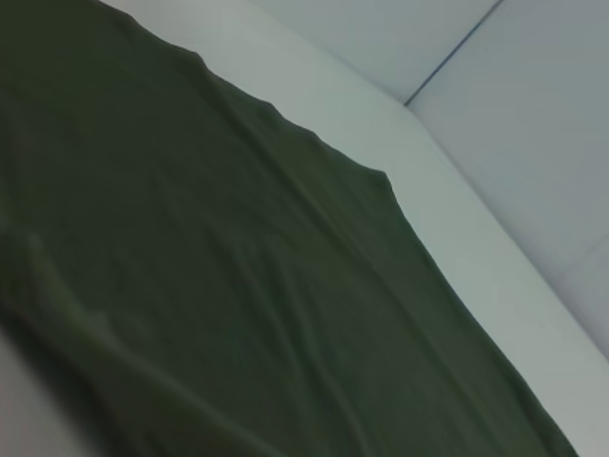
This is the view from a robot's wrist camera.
Operator: The spot at (179, 366) is how far from the camera?
Options: 15.6 inches | 22.9 inches
Robot: 15.6 inches
Operator: How far does the spot at (226, 375) lie from the point of view of this shot?
Options: 2.2 inches | 16.5 inches | 8.4 inches | 4.3 inches
Robot: 16.5 inches
Operator: Which one is closer to the lens, the spot at (499, 277) or the spot at (294, 431), in this image?
Options: the spot at (294, 431) | the spot at (499, 277)
Robot: the spot at (294, 431)
Operator: Distance, the spot at (179, 366) to the spot at (294, 431)?
Options: 1.0 inches | 1.7 inches | 2.6 inches
Robot: 2.6 inches
Operator: The spot at (320, 220) vs the spot at (115, 136): is the first one farther from the camera?
Options: Yes | No
Robot: Yes
Operator: Can you tell how far the spot at (186, 199) is from the camera?
Options: 21.2 inches | 10.2 inches
Robot: 21.2 inches
